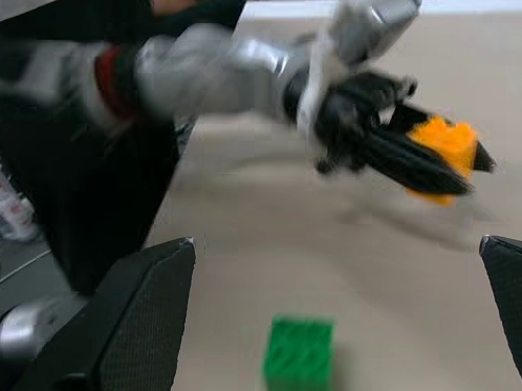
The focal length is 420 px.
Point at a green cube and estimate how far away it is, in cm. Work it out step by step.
Pixel: (299, 354)
Endpoints: (264, 362), (331, 362)
Size in the image = 331 - 264 = 67 px
True size ~ 3.0 cm
Distance = focal length * true size / size in the image = 420 * 3.0 / 67 = 18.8 cm
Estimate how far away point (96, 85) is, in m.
0.313
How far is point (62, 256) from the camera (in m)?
0.815
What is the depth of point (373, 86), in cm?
26.5
